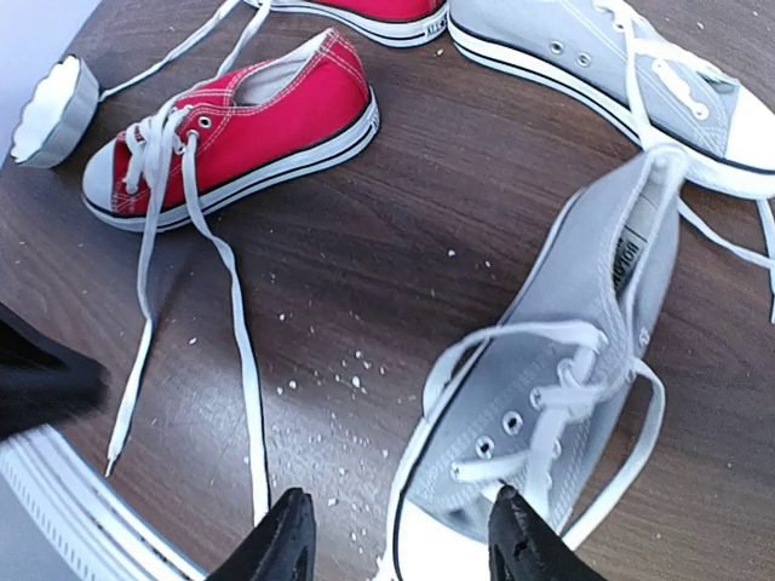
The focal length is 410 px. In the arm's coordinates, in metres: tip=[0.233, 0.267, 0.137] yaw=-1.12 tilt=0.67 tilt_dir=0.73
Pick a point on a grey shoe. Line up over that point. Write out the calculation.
Grey shoe: pixel (521, 414)
Where the gripper would land: (441, 448)
Offset right in the picture ≈ 0.036 m
Offset up in the picture ≈ 0.016 m
Picture right, in the arm's axes = (cos(yaw), sin(yaw)) = (cos(-1.12), sin(-1.12)) = (0.436, -0.900)
Picture up, in the arm's axes = (-sin(yaw), cos(yaw)) = (0.900, 0.436)
Move = offset right * picture right + offset up * picture up = 0.036 * (0.436, -0.900) + 0.016 * (0.900, 0.436) = (0.030, -0.025) m
Target = tip + move = (0.233, 0.267) + (0.030, -0.025) = (0.263, 0.242) m
Distance to move = sqrt(0.030^2 + (-0.025)^2) = 0.039 m
Already lined up (within 0.02 m)? 0.039 >= 0.02, so no
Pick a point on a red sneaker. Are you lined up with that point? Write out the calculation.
Red sneaker: pixel (394, 23)
Where the gripper would land: (441, 448)
Offset right in the picture ≈ -0.019 m
Offset up in the picture ≈ 0.264 m
Picture right, in the arm's axes = (cos(yaw), sin(yaw)) = (cos(-1.12), sin(-1.12)) = (0.436, -0.900)
Picture up, in the arm's axes = (-sin(yaw), cos(yaw)) = (0.900, 0.436)
Move = offset right * picture right + offset up * picture up = -0.019 * (0.436, -0.900) + 0.264 * (0.900, 0.436) = (0.229, 0.132) m
Target = tip + move = (0.233, 0.267) + (0.229, 0.132) = (0.462, 0.399) m
Distance to move = sqrt(0.229^2 + 0.132^2) = 0.264 m
Lined up (within 0.02 m)? 0.264 >= 0.02, so no
